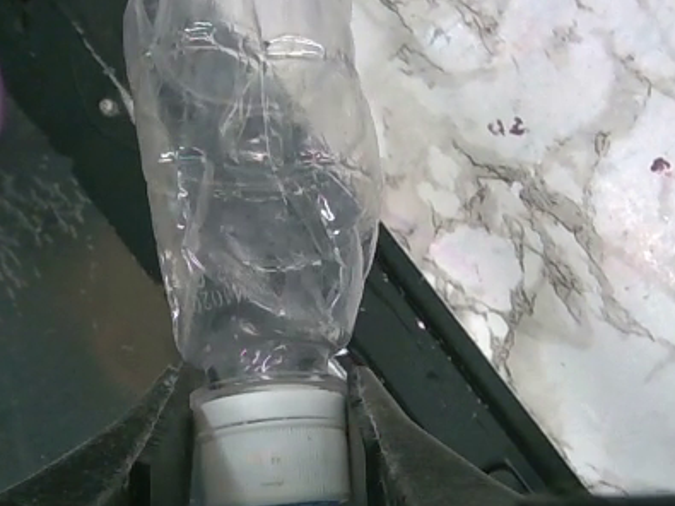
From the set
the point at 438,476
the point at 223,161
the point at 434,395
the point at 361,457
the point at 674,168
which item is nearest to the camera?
the point at 438,476

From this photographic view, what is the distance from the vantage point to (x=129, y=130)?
421mm

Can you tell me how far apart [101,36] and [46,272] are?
0.16 meters

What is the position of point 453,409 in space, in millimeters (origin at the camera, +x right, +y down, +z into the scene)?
(71, 96, 410)

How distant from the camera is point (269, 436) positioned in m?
0.12

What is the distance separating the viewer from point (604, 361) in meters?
0.39

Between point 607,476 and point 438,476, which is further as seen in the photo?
point 607,476

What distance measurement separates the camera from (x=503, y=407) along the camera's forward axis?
405 millimetres

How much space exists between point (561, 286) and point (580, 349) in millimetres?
39

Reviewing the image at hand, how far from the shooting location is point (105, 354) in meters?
0.44

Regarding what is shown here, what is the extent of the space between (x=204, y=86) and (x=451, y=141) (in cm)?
27.0

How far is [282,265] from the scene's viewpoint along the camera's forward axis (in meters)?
0.14

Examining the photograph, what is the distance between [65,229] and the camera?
43.6cm

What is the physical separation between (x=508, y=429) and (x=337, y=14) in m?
0.31

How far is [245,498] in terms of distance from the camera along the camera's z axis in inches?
4.84

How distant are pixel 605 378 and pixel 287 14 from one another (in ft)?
1.05

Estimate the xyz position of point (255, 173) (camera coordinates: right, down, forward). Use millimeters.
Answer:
(-17, -16, 139)

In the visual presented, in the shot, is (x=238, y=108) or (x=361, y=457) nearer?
(x=361, y=457)

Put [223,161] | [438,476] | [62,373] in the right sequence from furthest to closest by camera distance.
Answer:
[62,373]
[223,161]
[438,476]

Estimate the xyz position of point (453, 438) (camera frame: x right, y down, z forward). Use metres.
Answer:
(0.072, 0.115, 0.412)

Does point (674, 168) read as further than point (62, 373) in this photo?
No

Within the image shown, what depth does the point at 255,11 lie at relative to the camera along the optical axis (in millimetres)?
148

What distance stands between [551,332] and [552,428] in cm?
5.9
